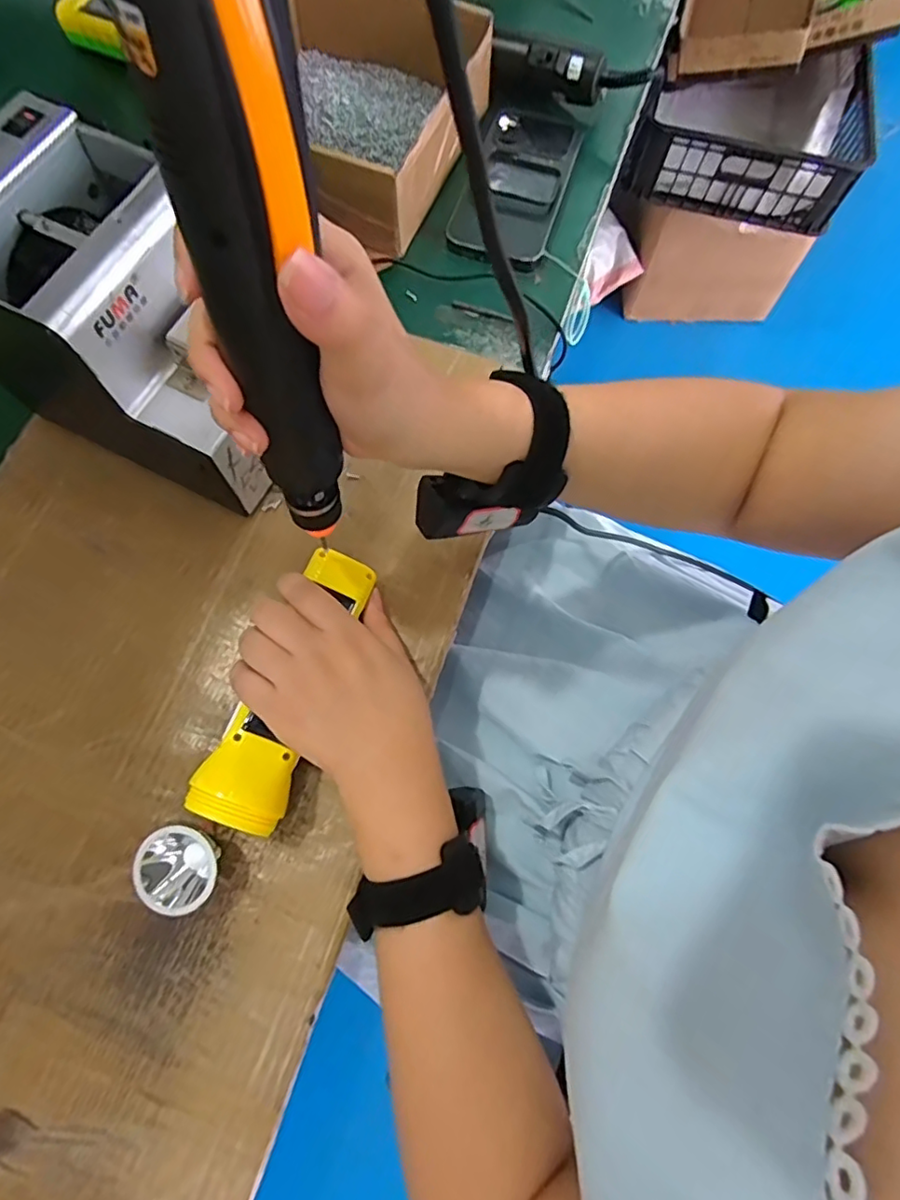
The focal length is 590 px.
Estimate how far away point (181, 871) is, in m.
0.30
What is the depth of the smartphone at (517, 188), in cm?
49.2
